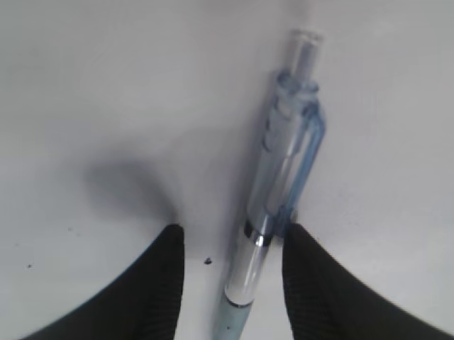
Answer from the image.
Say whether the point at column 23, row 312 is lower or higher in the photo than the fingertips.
Lower.

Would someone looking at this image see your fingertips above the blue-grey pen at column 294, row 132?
No.

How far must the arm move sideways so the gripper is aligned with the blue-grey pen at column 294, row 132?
0.016 m right.

